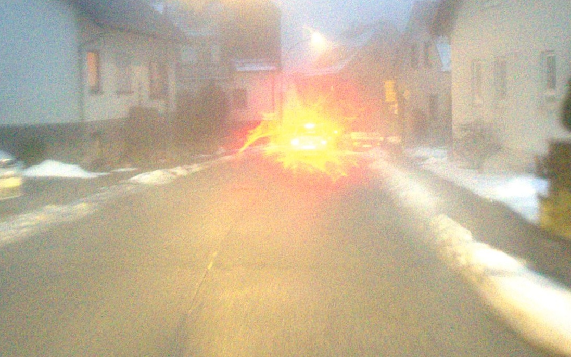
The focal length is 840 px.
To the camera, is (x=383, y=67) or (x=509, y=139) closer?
(x=509, y=139)

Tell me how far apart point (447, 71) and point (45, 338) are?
80.8 ft

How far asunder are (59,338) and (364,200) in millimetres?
10951

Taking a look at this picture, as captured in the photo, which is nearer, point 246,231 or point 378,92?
point 246,231

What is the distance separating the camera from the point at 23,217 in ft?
42.2

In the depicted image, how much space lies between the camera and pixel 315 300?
7.55 metres

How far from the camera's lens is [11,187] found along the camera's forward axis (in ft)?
43.5

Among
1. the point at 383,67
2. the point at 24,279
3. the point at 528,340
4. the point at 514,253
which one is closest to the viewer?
the point at 528,340

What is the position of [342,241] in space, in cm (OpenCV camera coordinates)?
(74, 78, 1103)

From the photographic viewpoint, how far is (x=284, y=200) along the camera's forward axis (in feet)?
55.0

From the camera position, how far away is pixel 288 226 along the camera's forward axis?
41.9 ft

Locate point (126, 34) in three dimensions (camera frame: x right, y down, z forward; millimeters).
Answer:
(-5515, -4770, 28805)

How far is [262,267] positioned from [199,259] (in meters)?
0.79

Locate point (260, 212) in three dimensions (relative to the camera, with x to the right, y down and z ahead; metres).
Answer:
(-0.44, 0.56, 14.69)

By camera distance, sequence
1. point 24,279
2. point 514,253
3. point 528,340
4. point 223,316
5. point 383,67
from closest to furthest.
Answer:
point 528,340 → point 223,316 → point 24,279 → point 514,253 → point 383,67

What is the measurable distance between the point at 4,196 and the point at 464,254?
7389mm

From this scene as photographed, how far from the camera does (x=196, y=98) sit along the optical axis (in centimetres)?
3659

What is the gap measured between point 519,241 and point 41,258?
19.1ft

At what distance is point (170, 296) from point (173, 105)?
93.7 feet

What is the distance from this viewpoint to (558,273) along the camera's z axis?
8491mm

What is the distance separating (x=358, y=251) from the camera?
33.6 ft

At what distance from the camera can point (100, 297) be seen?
7542mm

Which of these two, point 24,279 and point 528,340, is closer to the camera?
point 528,340
